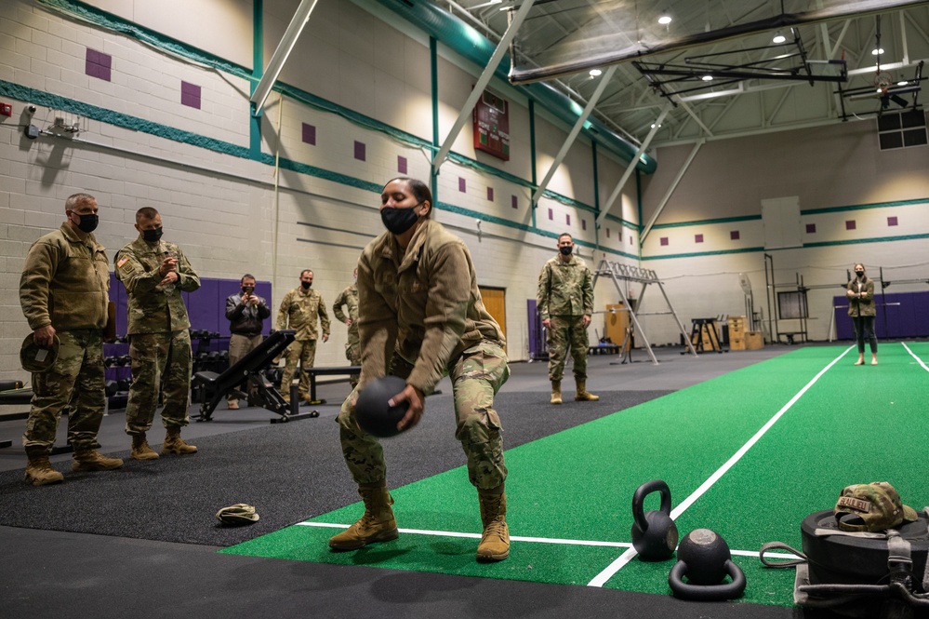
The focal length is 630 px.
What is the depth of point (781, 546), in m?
2.09
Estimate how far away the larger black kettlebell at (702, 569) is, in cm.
197.5
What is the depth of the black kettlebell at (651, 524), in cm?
225.2
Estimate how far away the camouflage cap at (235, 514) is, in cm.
295.7
